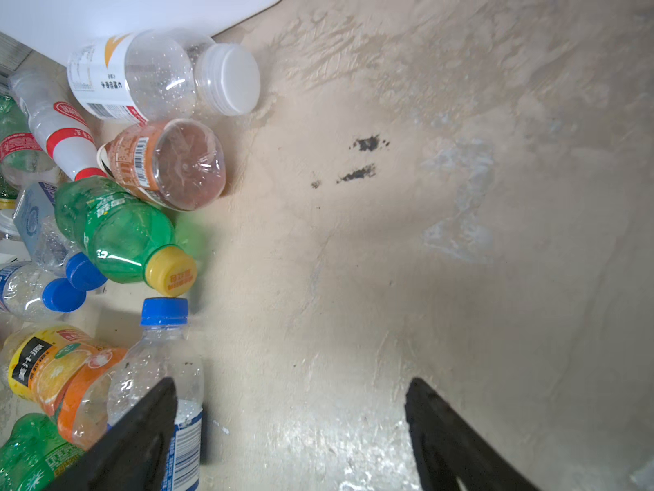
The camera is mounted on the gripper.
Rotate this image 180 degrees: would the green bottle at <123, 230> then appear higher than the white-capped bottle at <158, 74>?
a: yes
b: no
a: yes
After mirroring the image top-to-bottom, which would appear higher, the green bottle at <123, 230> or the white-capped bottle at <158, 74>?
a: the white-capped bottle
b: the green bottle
b: the green bottle
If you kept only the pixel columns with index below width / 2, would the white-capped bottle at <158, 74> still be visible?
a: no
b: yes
b: yes
